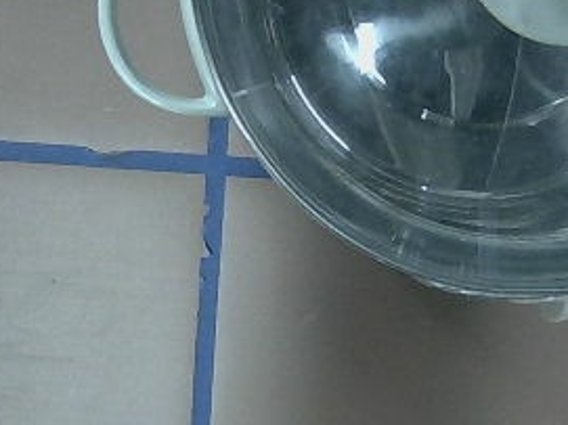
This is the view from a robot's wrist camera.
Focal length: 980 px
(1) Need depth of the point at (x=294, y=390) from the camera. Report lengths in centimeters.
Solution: 49.9
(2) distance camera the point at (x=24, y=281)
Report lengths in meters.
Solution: 0.493
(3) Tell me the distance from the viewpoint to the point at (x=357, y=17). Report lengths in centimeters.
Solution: 43.1
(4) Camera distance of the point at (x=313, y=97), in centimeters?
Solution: 41.7
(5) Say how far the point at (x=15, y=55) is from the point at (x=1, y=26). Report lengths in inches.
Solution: 0.6
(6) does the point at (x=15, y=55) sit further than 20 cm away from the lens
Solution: yes
